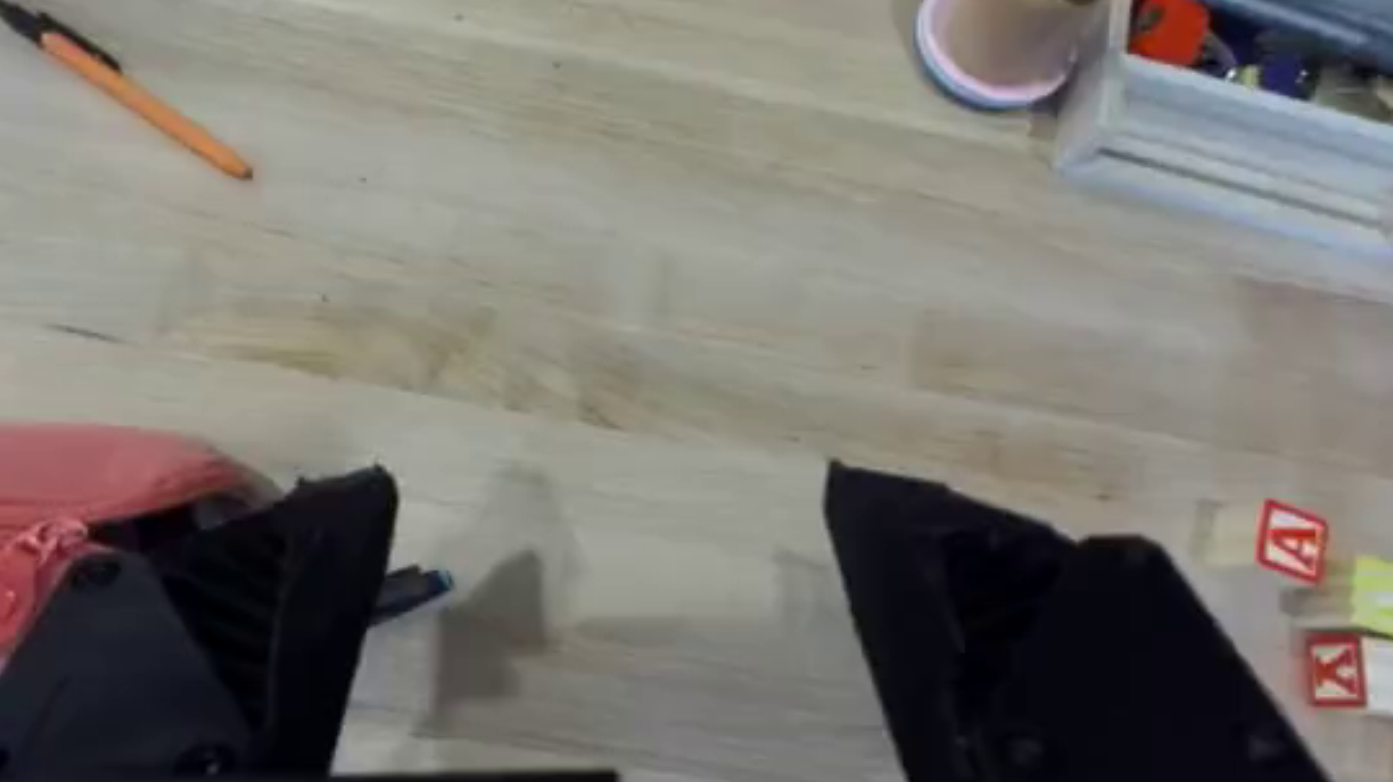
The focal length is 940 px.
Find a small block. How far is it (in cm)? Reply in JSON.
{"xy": [1291, 538], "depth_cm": 39.5}
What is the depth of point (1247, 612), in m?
0.42
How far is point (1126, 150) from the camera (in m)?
0.46
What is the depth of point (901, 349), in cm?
43.6
